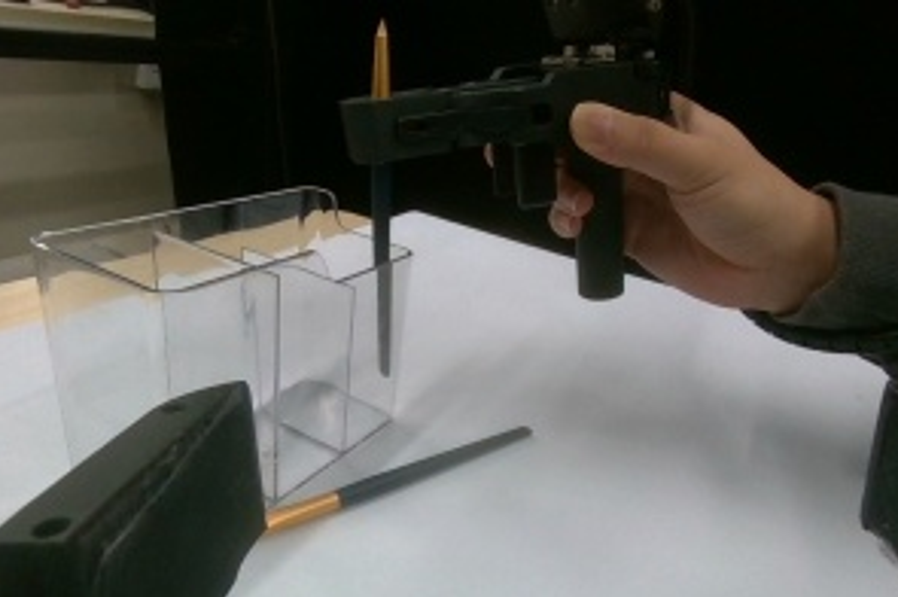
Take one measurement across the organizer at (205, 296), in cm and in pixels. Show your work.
Actual size ≈ 13.2 cm
Edges: (56, 386), (404, 325)
Size in pixels = sqrt((404 - 56)^2 + (386 - 325)^2) = 353 px
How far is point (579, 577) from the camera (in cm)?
25.2
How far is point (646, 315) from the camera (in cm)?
50.3
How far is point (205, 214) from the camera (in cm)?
25.3
